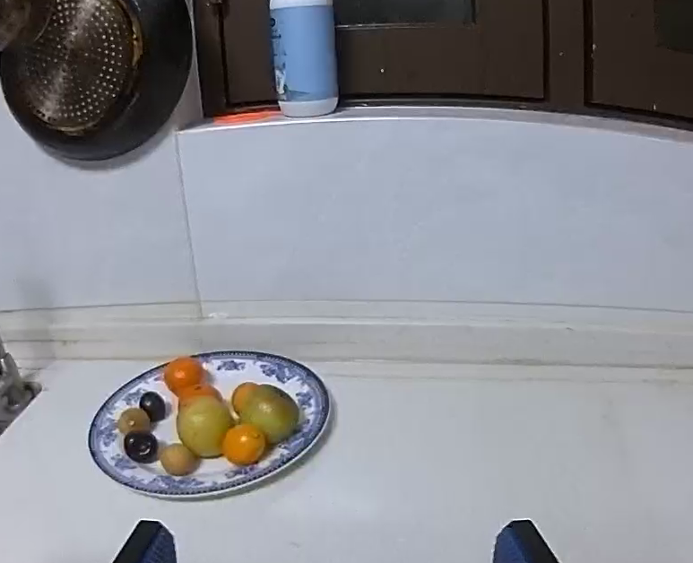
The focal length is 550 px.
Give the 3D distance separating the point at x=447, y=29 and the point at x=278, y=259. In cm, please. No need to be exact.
30
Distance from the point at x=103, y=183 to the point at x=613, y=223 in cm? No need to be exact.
53
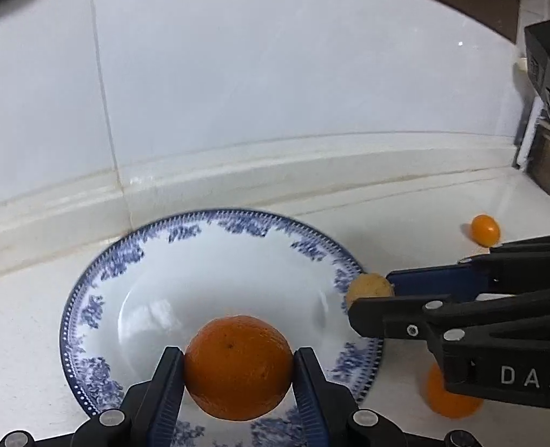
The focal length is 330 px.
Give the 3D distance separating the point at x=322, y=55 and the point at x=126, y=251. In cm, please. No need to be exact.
26
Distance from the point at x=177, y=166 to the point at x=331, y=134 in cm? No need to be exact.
17
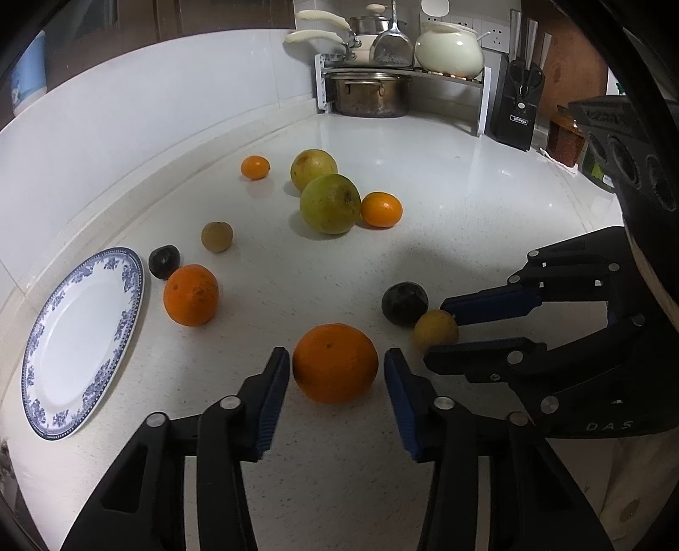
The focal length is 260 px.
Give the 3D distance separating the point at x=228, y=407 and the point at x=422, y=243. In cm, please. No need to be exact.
19
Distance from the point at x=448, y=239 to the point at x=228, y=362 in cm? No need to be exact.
20
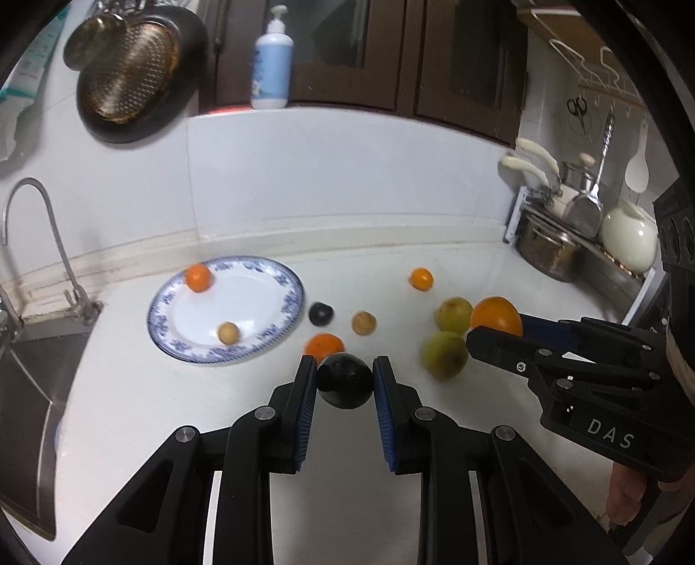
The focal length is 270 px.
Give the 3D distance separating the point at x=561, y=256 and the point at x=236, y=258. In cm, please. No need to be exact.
69
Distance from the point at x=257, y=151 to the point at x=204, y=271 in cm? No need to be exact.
20
